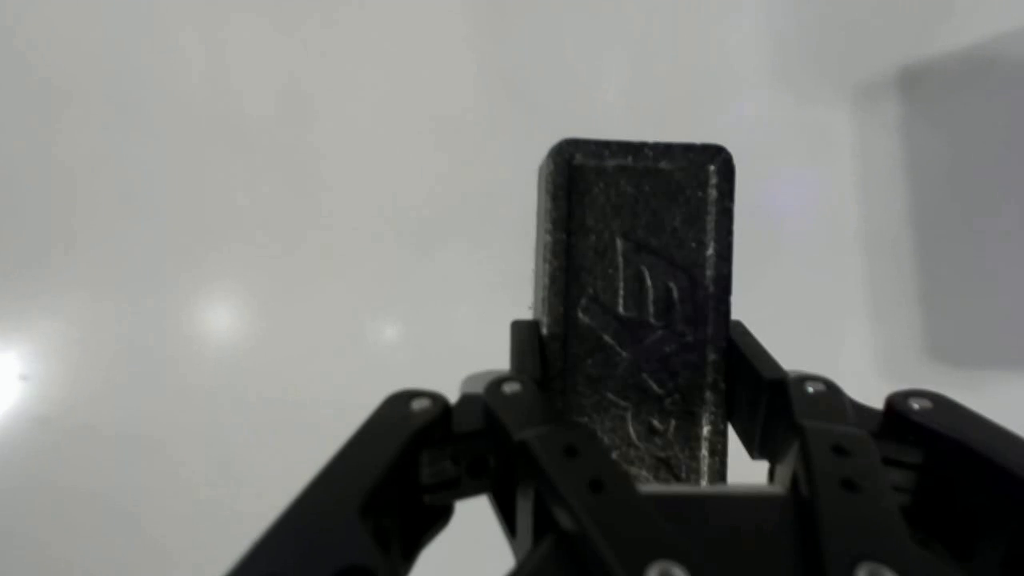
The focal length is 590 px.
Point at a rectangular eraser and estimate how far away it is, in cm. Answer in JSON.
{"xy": [641, 300], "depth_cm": 15.1}
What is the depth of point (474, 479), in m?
0.120
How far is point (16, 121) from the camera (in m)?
0.297
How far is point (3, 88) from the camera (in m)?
0.296
